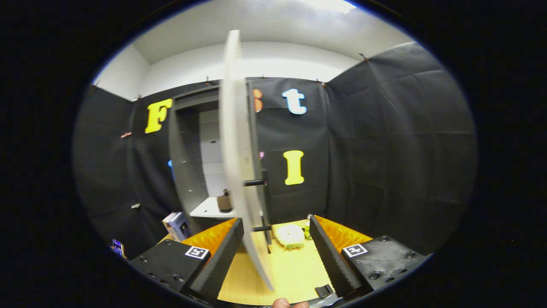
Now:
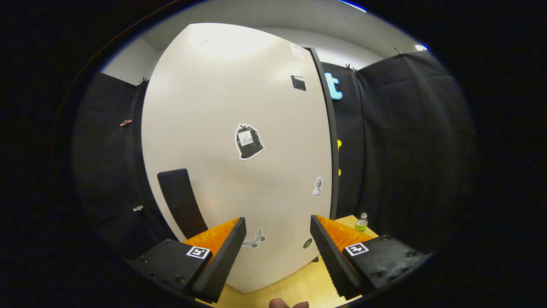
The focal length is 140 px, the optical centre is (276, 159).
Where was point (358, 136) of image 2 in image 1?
[321, 146]
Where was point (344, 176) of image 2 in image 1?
[309, 184]
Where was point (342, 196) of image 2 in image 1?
[309, 202]
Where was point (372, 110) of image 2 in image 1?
[336, 121]
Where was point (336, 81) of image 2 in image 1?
[301, 96]
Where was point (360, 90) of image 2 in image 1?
[327, 102]
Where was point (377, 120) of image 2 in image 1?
[340, 131]
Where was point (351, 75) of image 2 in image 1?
[319, 88]
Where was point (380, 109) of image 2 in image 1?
[343, 120]
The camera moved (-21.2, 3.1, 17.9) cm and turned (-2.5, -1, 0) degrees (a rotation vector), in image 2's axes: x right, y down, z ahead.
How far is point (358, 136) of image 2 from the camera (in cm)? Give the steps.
In image 1: (321, 146)
Lens distortion: too large to triangulate
Estimated depth ≈ 88.0 cm
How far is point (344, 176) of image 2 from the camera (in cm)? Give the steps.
In image 1: (309, 184)
Lens distortion: too large to triangulate
Estimated depth ≈ 91.2 cm
